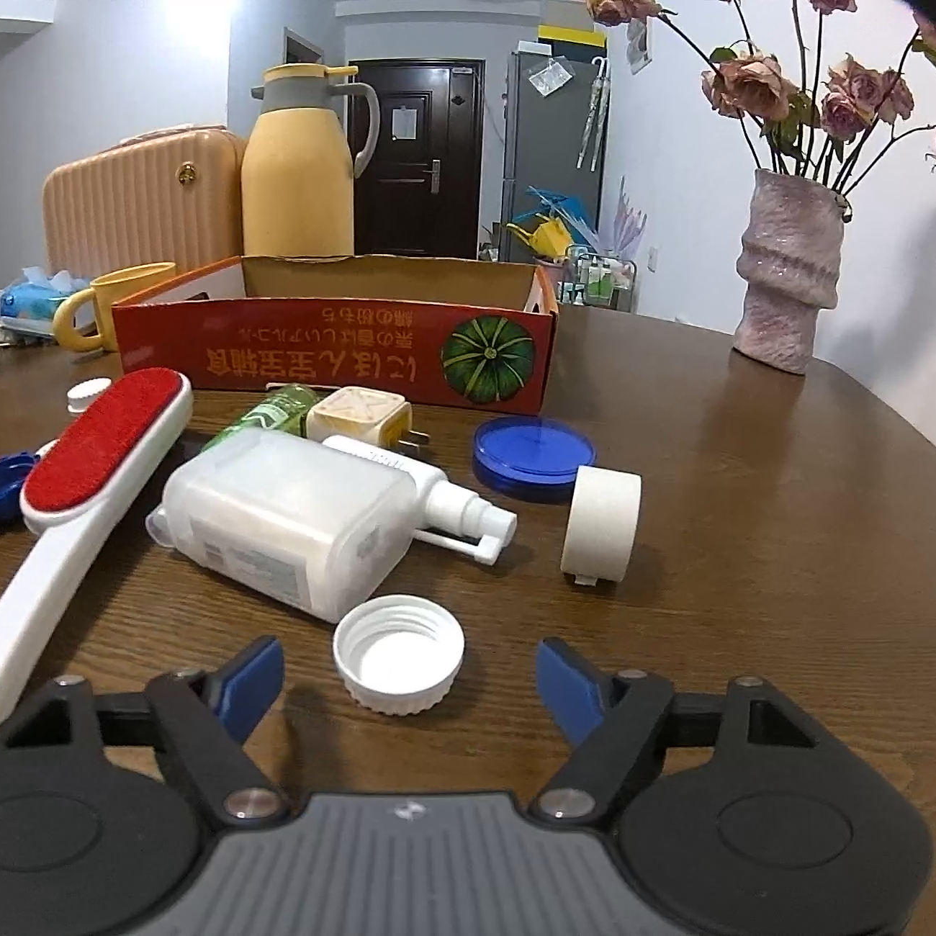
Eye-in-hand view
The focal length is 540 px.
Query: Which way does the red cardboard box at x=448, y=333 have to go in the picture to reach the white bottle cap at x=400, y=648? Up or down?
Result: down
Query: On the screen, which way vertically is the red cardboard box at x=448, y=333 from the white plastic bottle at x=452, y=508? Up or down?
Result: up
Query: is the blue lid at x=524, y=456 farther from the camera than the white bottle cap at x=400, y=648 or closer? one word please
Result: farther
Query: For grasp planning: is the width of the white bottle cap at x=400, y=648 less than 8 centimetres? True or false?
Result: true
